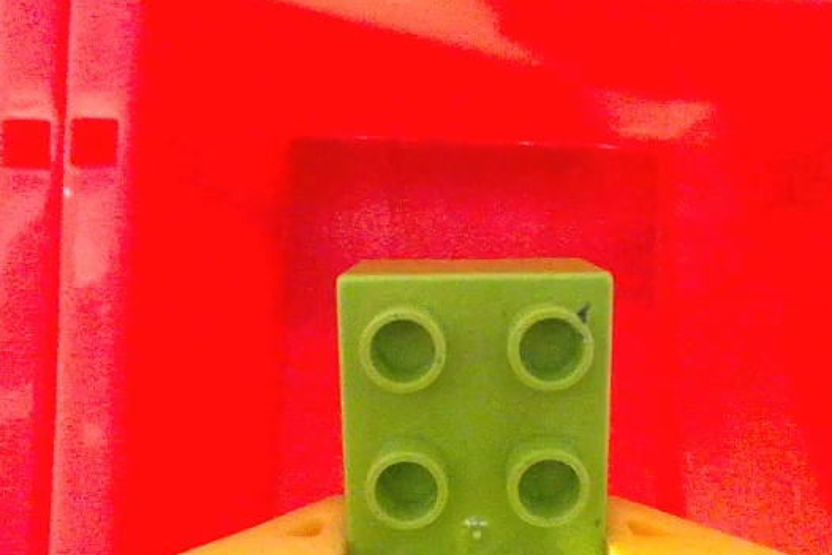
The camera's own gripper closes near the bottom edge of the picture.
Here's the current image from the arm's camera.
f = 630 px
From where the picture was taken, the green brick at 470,432 is about 0.074 metres away.
The horizontal and vertical correction to target the green brick at 470,432 is 0.000 metres left and 0.025 metres up.
